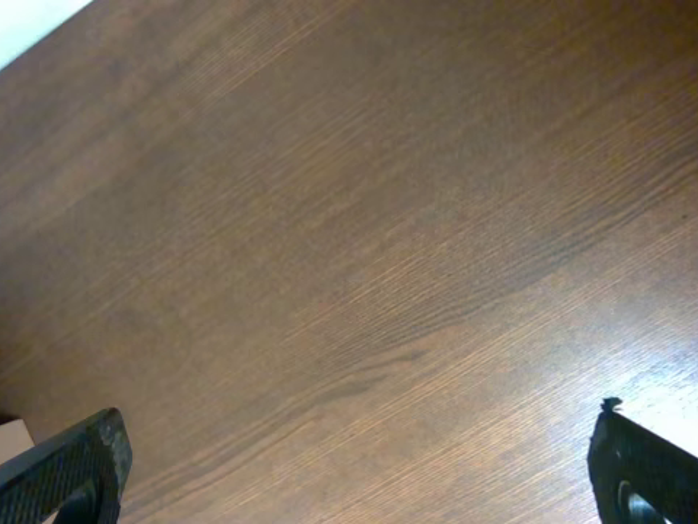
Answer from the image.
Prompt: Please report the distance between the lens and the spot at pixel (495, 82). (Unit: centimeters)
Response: Close to 37.4 cm.

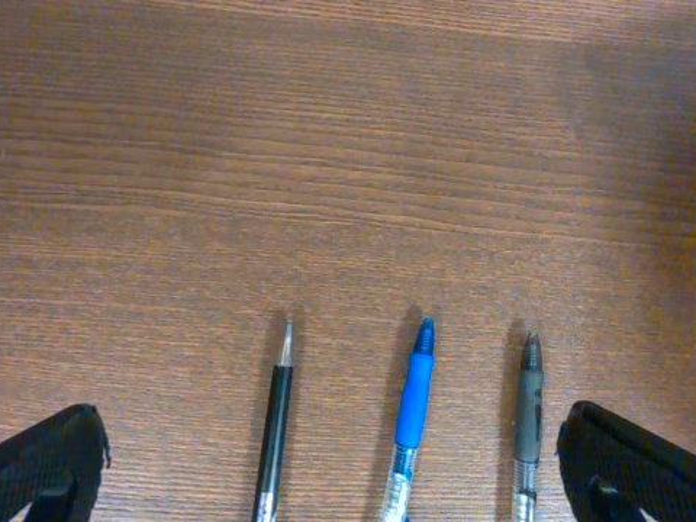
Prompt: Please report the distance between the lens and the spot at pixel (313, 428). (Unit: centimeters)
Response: Close to 21.5 cm.

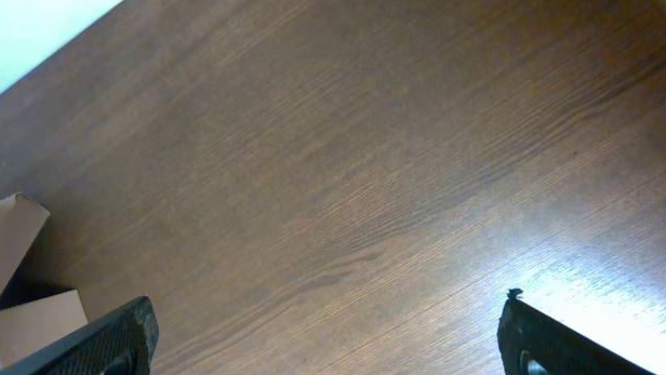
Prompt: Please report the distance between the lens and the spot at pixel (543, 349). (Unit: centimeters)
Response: Close to 7.6 cm.

